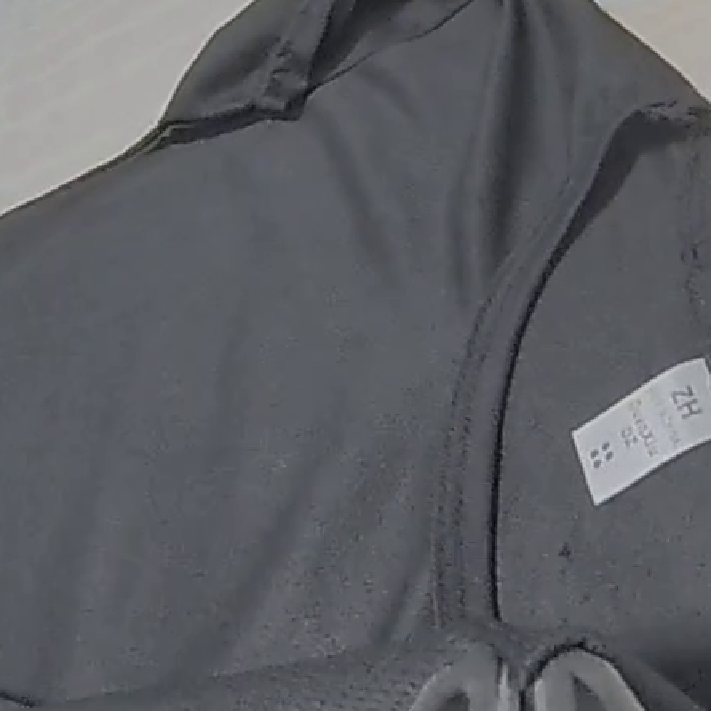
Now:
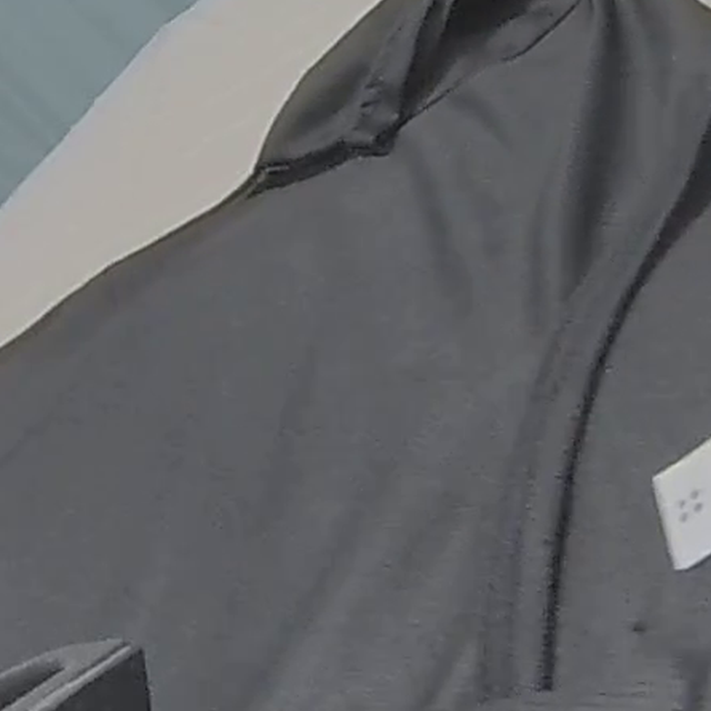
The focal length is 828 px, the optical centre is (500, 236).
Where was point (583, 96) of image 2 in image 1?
[496, 91]
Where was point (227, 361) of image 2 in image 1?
[154, 318]
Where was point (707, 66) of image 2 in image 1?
[610, 80]
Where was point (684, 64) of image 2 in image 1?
[589, 75]
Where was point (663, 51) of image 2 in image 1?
[569, 58]
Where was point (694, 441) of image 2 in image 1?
[603, 403]
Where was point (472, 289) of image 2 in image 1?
[398, 264]
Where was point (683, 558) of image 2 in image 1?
[597, 496]
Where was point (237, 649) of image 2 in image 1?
[204, 584]
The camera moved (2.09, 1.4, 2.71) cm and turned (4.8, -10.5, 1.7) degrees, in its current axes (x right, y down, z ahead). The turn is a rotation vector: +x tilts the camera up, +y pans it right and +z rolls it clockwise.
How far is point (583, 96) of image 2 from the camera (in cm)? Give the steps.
In image 1: (496, 91)
Lens distortion: small
Without the rotation = (496, 91) rotated by (-4.8, 10.5, -1.7) degrees = (645, 158)
Shift in x = 645 − 583 = 62 px
Pixels from centre = 645 − 500 = 145 px
Depth = (focal length × move right − pixels from centre × move ahead) / shift = (828 × 2.09 − 145 × 2.71) / 62 = (1730.52 − 392.95) / 62 = 1337.57 / 62 = 21.6 cm
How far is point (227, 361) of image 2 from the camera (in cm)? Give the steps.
In image 1: (154, 318)
Lens distortion: too large to triangulate
Depth by eye ≈ 25.6 cm
